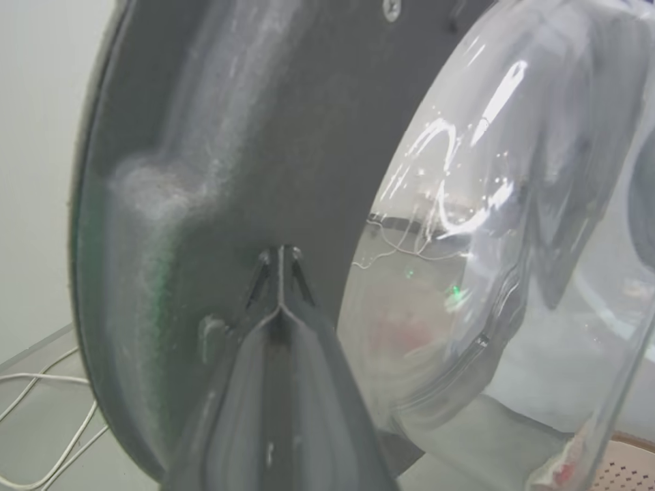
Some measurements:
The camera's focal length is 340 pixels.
Tell me which of the spot at (35, 333) and the spot at (9, 95) sits nearer to the lens. Answer in a sentence.
Answer: The spot at (9, 95) is the nearer one.
Determine the distance from the spot at (17, 473) to the spot at (9, 95). Round it. Tell me briefly.
Answer: About 68 cm.
ok so the spot at (39, 387) and the spot at (17, 473), which one is further away from the camera in this shot
Answer in a sentence.
Answer: The spot at (39, 387) lies farther out.
camera to the spot at (76, 400) distance pls
Round it. Tell me briefly.
Answer: Maybe 65 cm.
How far into the scene is the spot at (12, 314), counting from the camera? Round it. Tell me briefly.
Answer: Estimated at 64 cm.
How far is the spot at (88, 462) from me, looking through this camera? Round it. Answer in a sentence.
Answer: It's roughly 54 cm from the lens.
